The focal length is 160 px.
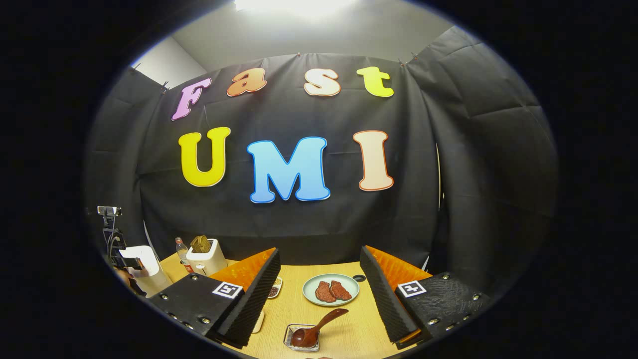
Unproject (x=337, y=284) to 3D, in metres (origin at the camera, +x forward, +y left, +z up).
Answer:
(0.455, -0.061, -0.408)

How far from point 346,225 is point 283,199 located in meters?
0.300

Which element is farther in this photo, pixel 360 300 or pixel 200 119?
pixel 200 119

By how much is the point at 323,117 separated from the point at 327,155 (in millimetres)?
209

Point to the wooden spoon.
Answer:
(316, 328)

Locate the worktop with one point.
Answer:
(349,333)

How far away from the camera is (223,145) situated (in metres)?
0.626

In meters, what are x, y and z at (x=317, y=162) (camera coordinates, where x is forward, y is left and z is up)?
(0.671, 0.010, 0.095)

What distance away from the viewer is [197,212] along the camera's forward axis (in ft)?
2.021

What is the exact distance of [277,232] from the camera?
0.655 metres

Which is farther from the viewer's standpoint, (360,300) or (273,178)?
(273,178)

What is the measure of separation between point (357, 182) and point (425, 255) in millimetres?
628

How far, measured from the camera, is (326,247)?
66.8 cm

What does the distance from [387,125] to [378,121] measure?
0.050 meters

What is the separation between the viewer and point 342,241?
673 mm

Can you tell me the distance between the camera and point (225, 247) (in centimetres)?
63.4

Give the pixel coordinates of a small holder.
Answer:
[290,335]

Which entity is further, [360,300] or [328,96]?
[328,96]

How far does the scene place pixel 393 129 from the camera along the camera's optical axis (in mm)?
691

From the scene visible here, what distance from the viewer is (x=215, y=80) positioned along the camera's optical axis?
610 mm
